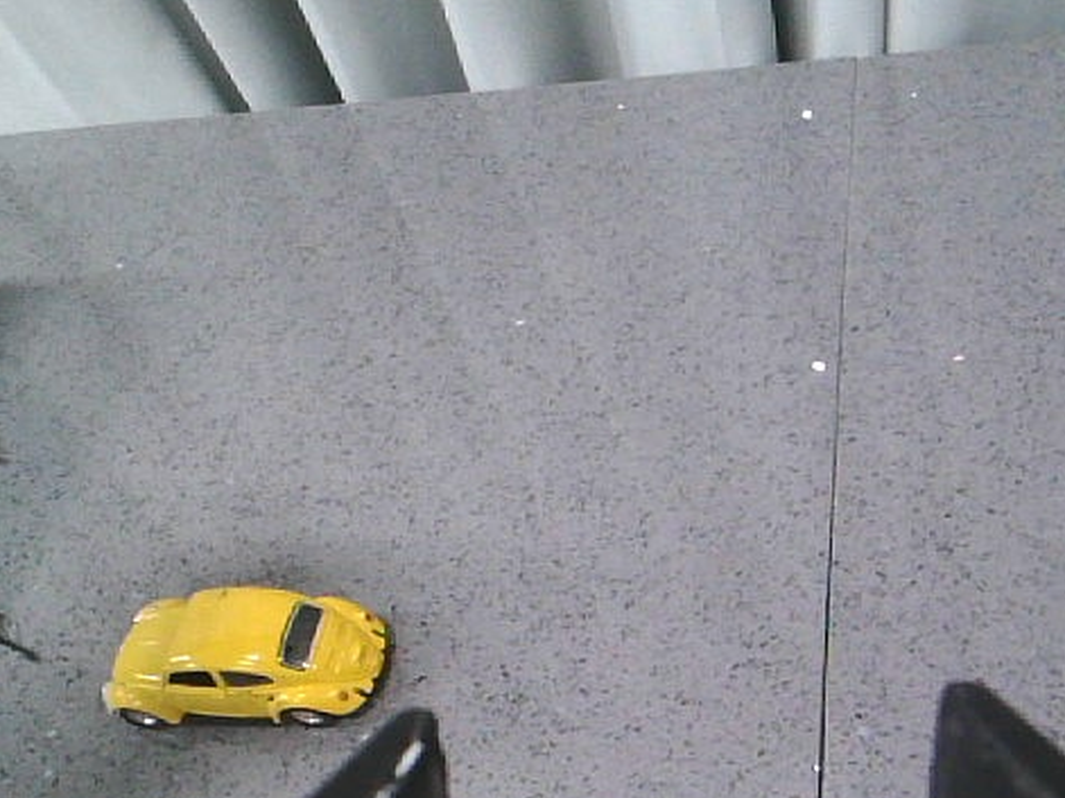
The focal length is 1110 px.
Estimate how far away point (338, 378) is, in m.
0.531
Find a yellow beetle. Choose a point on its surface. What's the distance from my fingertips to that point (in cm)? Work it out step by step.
Where the fingertips would meet: at (706, 781), depth ≈ 11.7 cm
Yellow beetle: at (274, 654), depth ≈ 39.7 cm
Forward = object depth − fingertip depth = 39.7 − 11.7 = 28.0 cm
Right of the fingertips ≈ -14.6 cm
Down from the fingertips ≈ 3.2 cm
Distance = √(forward² + right² + down²) = √(28.0² + (-14.6)² + 3.2²) = 31.7 cm
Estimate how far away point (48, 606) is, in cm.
47.5
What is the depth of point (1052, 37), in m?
0.612
